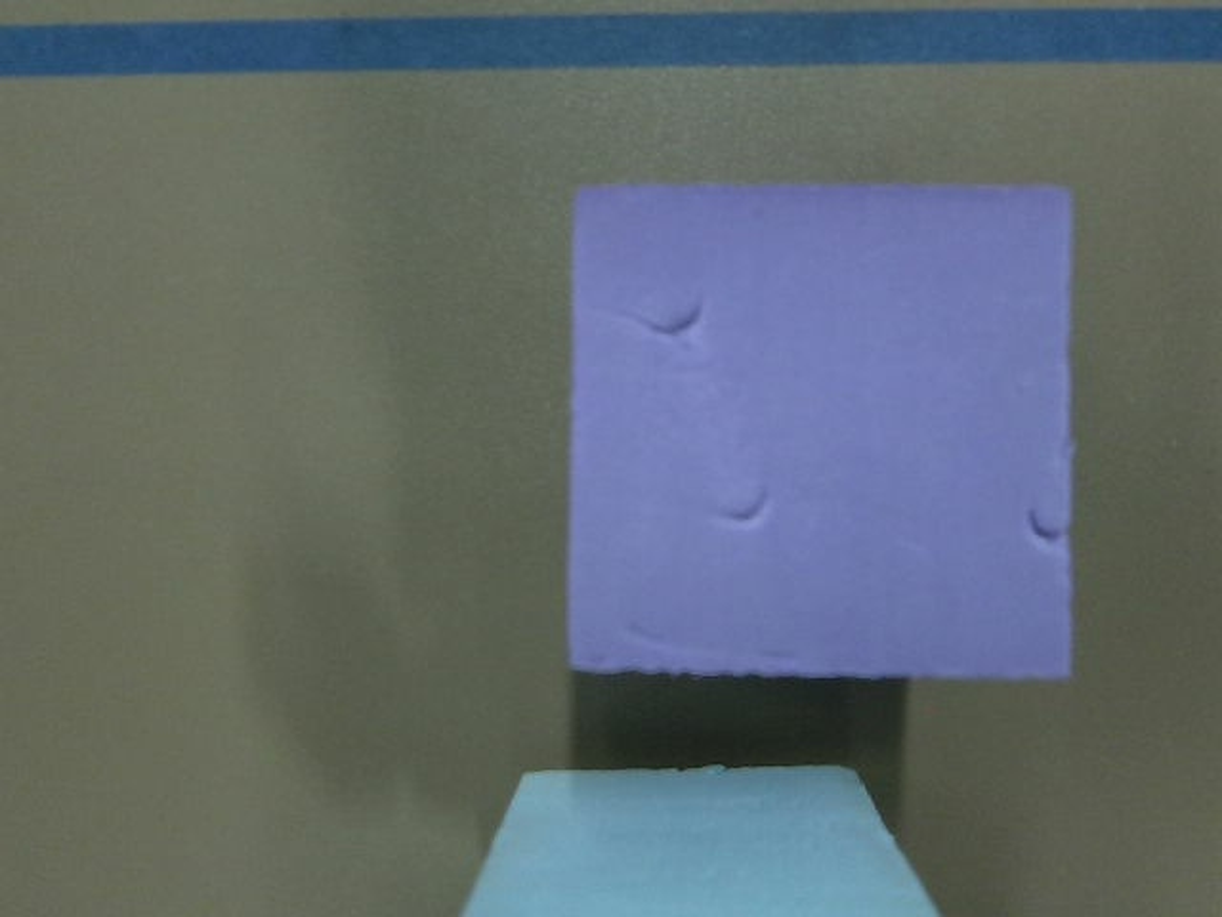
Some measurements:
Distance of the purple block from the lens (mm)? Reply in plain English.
The purple block appears at a camera distance of 107 mm.
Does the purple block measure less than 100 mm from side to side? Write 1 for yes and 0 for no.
1
